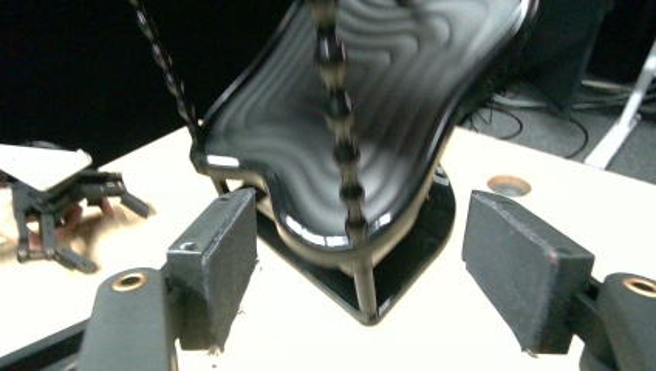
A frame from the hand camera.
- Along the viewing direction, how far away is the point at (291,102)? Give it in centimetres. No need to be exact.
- 35 cm.
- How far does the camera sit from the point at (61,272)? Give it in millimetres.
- 409 mm.
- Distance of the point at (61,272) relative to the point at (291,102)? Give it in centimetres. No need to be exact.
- 35 cm.
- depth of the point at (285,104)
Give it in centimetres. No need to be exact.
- 35 cm.
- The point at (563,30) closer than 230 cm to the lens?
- Yep.
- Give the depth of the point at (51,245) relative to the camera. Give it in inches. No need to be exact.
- 15 in.
